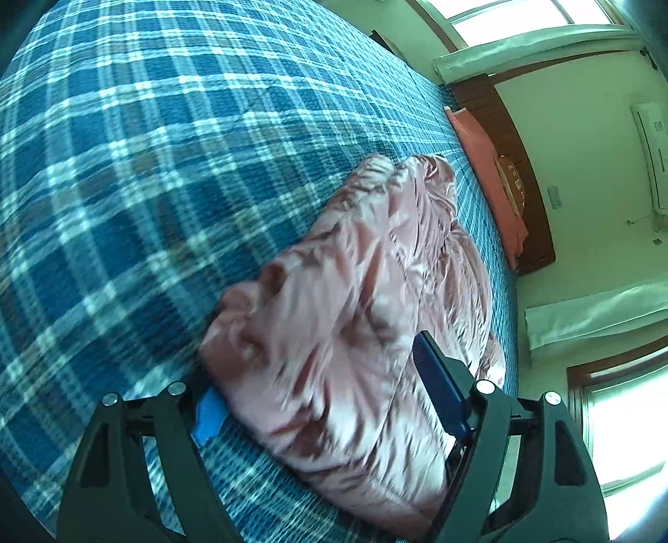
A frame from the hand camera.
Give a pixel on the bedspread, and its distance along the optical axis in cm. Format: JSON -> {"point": [167, 167], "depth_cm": 10.1}
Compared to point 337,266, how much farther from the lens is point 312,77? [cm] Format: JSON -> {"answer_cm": 8.6}
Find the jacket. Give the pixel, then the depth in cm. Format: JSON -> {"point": [359, 293], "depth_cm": 11.7}
